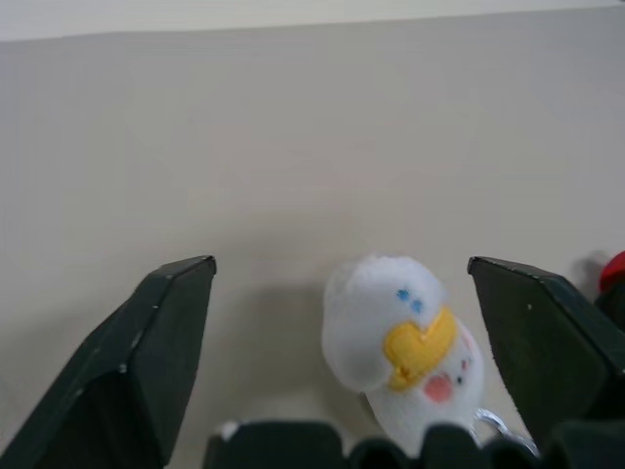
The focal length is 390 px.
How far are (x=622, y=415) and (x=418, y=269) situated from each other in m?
0.083

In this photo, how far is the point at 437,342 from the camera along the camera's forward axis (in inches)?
5.08

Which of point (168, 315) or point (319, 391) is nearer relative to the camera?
point (168, 315)

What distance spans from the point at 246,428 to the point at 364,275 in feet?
0.284

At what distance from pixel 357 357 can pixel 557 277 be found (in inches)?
2.81

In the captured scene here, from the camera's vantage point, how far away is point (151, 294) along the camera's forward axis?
0.071 metres

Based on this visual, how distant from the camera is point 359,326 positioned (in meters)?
0.131

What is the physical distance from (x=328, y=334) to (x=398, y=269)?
0.034m

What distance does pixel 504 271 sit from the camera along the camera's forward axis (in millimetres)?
87

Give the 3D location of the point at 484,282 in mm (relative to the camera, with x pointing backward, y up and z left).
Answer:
(-96, -11, -43)

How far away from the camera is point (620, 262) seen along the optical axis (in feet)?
0.652

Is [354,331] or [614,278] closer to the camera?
[354,331]

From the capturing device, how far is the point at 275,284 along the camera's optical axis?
0.520ft

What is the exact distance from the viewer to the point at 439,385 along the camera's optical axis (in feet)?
0.430

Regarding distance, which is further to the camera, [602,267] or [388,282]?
[602,267]

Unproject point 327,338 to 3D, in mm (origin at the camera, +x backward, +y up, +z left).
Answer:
(-134, -35, -5)

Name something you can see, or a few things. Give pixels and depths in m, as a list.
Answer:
- small plush keychain (406, 347): 0.126 m

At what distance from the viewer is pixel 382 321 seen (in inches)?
5.10
